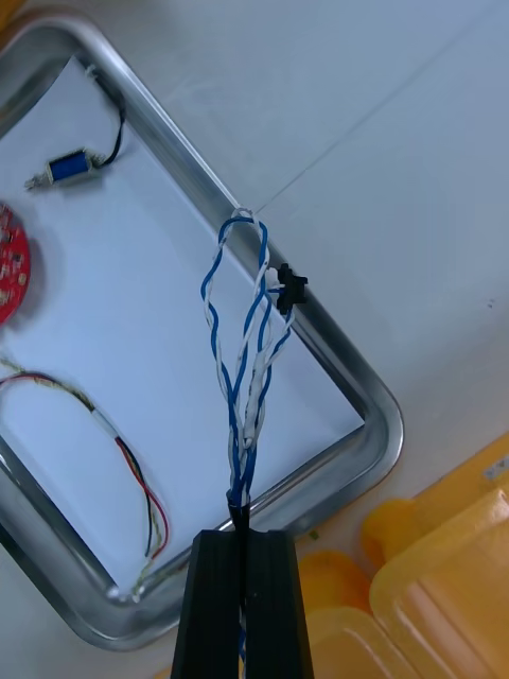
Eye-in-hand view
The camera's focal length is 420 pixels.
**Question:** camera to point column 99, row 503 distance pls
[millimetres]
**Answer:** ~296 millimetres

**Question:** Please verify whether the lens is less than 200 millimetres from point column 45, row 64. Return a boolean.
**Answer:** False

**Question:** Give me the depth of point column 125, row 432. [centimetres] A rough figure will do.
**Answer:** ~29 centimetres

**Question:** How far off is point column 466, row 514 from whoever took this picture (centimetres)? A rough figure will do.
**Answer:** ~21 centimetres

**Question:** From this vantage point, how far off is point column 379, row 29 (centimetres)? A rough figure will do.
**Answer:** ~26 centimetres

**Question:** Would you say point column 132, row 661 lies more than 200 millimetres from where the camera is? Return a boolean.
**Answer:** True

